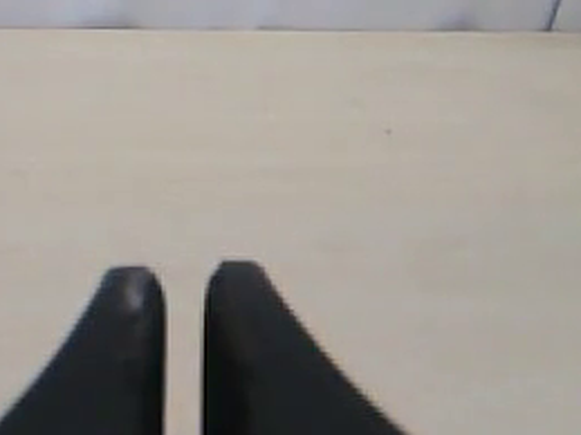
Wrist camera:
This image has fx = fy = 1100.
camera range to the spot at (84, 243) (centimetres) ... 50.0
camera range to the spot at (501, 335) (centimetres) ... 48.0
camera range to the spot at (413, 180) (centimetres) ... 58.1
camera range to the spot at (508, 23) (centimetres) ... 76.0
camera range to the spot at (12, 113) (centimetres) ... 59.7
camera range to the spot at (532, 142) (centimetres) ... 63.0
